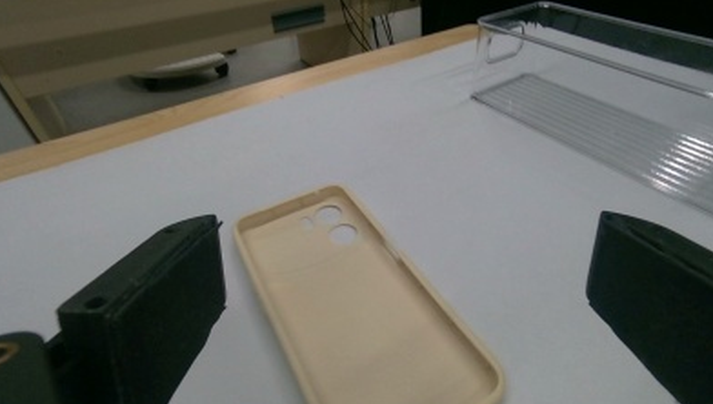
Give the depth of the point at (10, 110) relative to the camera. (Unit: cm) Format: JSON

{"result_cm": 111}

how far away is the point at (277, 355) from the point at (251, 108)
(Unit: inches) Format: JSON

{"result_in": 11}

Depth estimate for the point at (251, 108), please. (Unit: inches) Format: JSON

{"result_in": 15}

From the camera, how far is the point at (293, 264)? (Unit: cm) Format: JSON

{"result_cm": 24}

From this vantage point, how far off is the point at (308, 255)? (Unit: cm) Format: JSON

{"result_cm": 24}

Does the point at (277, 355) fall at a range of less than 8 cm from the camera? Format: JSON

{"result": false}

